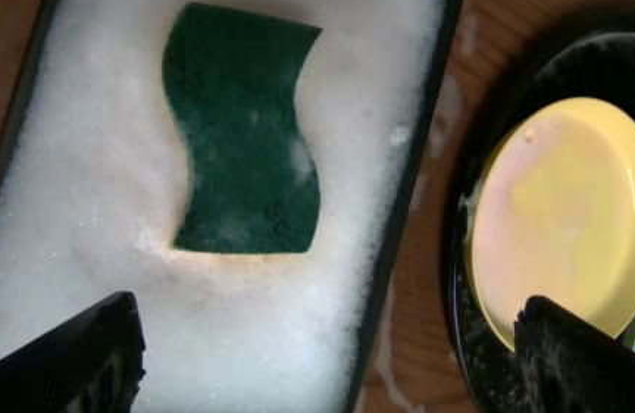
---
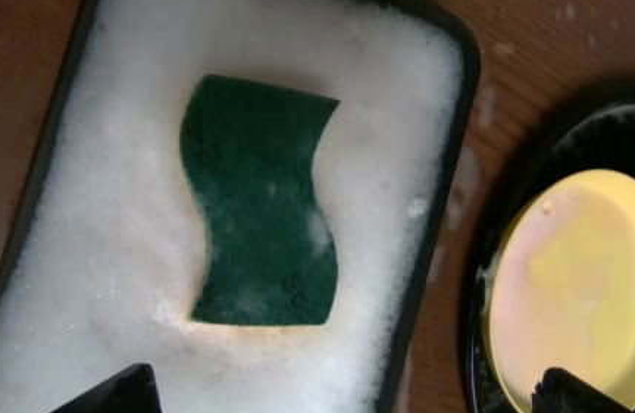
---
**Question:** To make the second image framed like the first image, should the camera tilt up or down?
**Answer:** Down.

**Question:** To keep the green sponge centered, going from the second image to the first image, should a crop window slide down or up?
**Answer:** Up.

